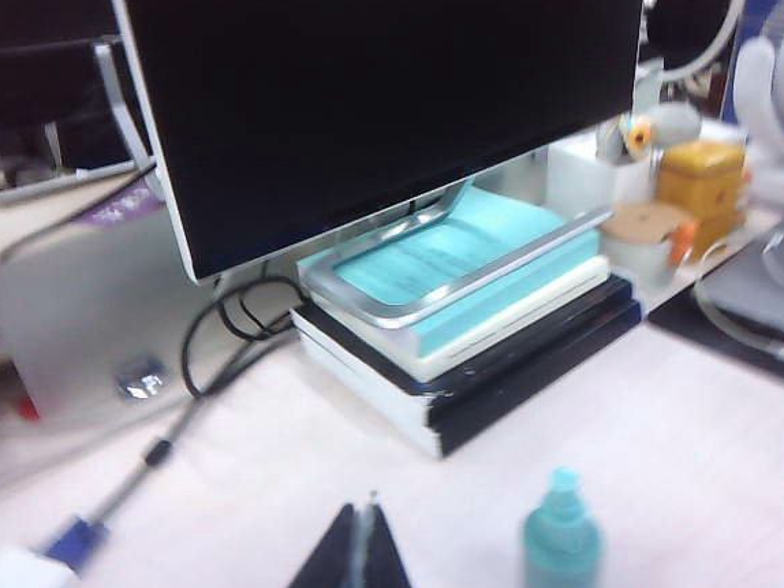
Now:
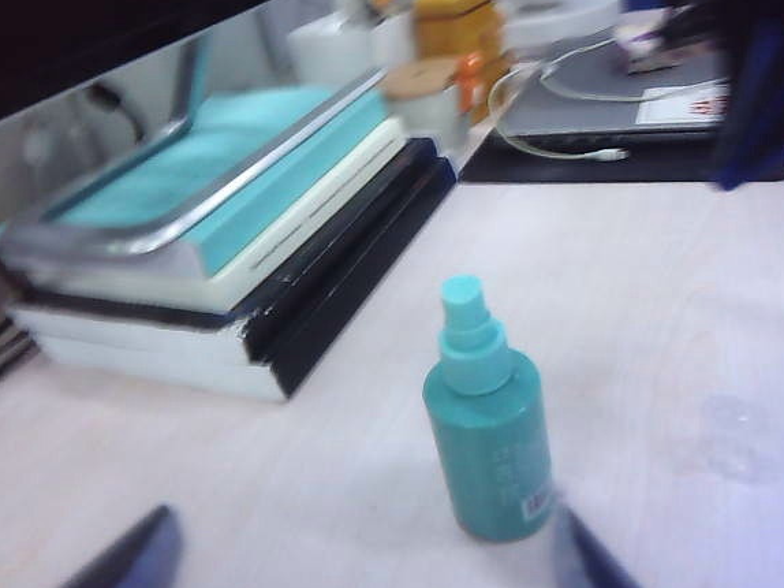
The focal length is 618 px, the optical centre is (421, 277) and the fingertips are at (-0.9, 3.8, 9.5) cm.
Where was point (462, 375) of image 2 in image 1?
[547, 532]
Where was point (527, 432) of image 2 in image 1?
[579, 586]
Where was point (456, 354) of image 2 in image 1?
[547, 517]
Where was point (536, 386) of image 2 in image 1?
[598, 558]
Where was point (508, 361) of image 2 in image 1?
[580, 538]
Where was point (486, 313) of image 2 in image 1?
[575, 500]
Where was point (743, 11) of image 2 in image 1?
out of view
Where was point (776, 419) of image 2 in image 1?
out of view
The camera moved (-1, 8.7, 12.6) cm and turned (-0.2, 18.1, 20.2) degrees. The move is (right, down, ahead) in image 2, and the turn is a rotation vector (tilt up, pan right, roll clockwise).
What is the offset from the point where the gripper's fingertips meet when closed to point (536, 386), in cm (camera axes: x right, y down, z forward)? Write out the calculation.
In image 1: (598, 558)
Lens distortion: small
Without the rotation = (598, 558) rotated by (0.2, -18.1, -20.2) degrees = (482, 498)
Shift in y = 498 − 386 = 112 px
Pixels from centre = 498 − 277 = 221 px
Depth = (focal length × move down − pixels from centre × move ahead) ÷ shift = (618 × 8.7 − 221 × 12.6) ÷ 112 = (5376.6 − 2784.6) ÷ 112 = 2592 ÷ 112 = 23.1 cm
Right of the camera = (x − centre x) × depth ÷ focal length = (536 − 421) × 23.1 ÷ 618 = 4.3 cm
Down from the camera = (y − centre y) × depth ÷ focal length = (386 − 277) × 23.1 ÷ 618 = 4.1 cm
From the fingertips = (right, down, depth) − fingertips = (4.3, 4.1, 23.1) − (-0.9, 3.8, 9.5) = (5.2, 0.3, 13.6) cm
Between the fingers? no
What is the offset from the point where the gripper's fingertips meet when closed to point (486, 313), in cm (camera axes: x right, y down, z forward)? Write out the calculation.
In image 1: (575, 500)
Lens distortion: small
Without the rotation = (575, 500) rotated by (0.2, -18.1, -20.2) degrees = (444, 457)
Shift in y = 457 − 313 = 144 px
Pixels from centre = 457 − 277 = 180 px
Depth = (focal length × move down − pixels from centre × move ahead) ÷ shift = (618 × 8.7 − 180 × 12.6) ÷ 144 = (5376.6 − 2268) ÷ 144 = 3108.6 ÷ 144 = 21.6 cm
Right of the camera = (x − centre x) × depth ÷ focal length = (486 − 421) × 21.6 ÷ 618 = 2.3 cm
Down from the camera = (y − centre y) × depth ÷ focal length = (313 − 277) × 21.6 ÷ 618 = 1.3 cm
From the fingertips = (right, down, depth) − fingertips = (2.3, 1.3, 21.6) − (-0.9, 3.8, 9.5) = (3.2, -2.5, 12.1) cm
Between the fingers? no
